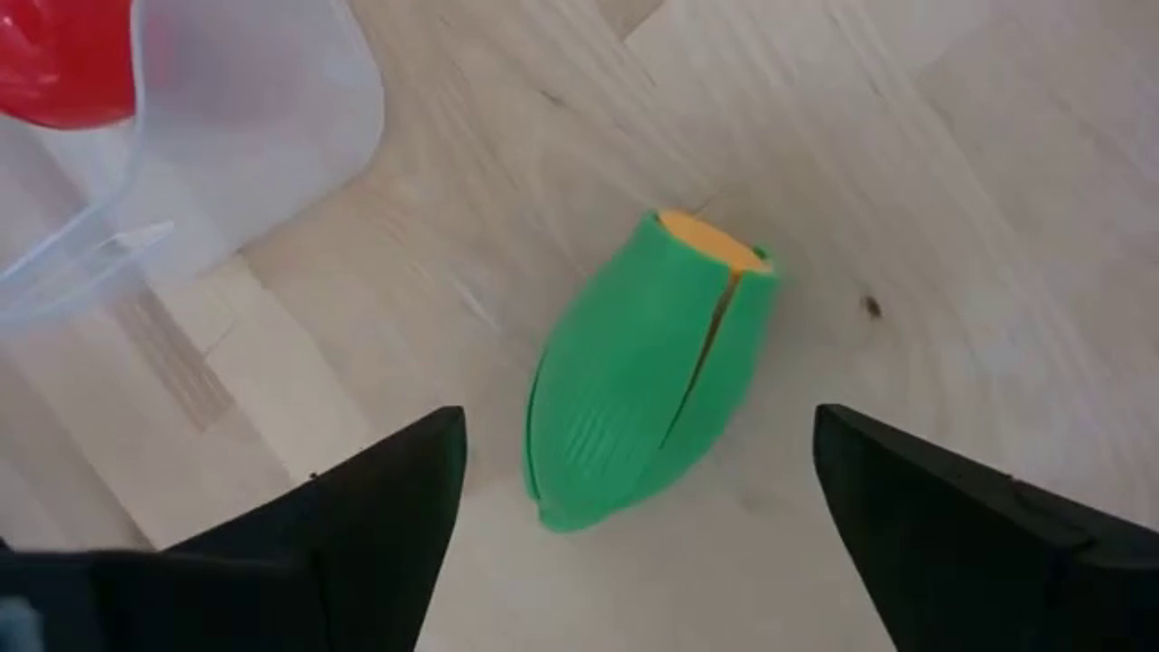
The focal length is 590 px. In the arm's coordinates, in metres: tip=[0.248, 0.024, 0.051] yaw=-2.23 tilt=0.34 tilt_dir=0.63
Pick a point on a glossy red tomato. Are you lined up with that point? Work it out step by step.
Glossy red tomato: pixel (66, 53)
Where the gripper would land: (660, 390)
Error right in the image ≈ -0.150 m
Error up in the image ≈ 0.074 m
Image right, in the arm's axes = (cos(yaw), sin(yaw)) = (cos(-2.23), sin(-2.23)) = (-0.612, -0.790)
Image up, in the arm's axes = (-sin(yaw), cos(yaw)) = (0.790, -0.612)
Move = error right × image right + error up × image up = -0.150 × (-0.612, -0.790) + 0.074 × (0.790, -0.612) = (0.150, 0.073) m
Target = tip + move = (0.248, 0.024) + (0.150, 0.073) = (0.398, 0.097) m
Distance to move = √(0.150² + 0.073²) = 0.167 m
Lined up (within 0.02 m)? 0.167 ≥ 0.02, so no
